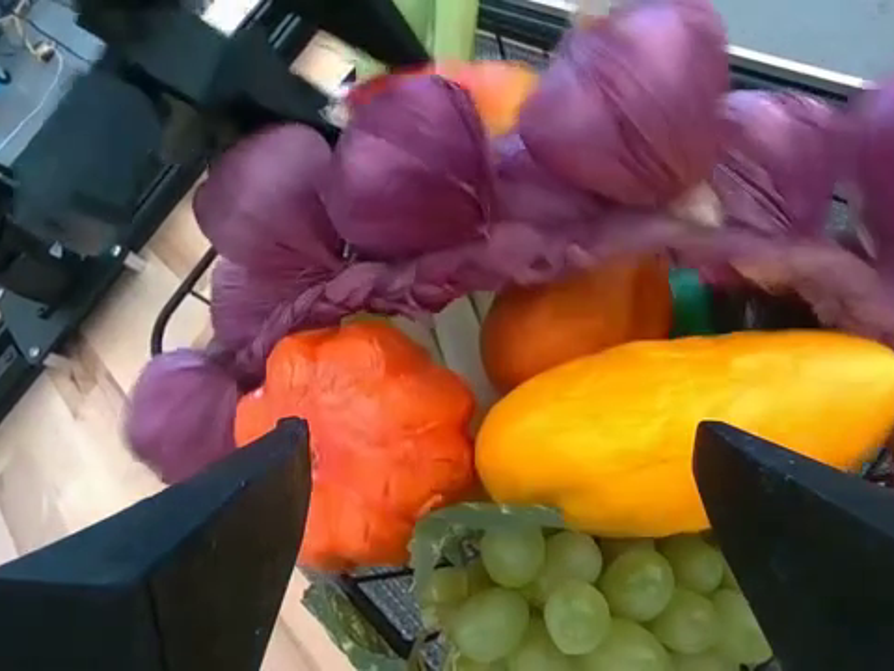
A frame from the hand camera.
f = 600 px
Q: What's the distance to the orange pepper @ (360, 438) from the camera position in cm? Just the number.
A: 16.5
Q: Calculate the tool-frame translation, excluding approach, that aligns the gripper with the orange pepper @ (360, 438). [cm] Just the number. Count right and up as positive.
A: [-3.6, -2.8]
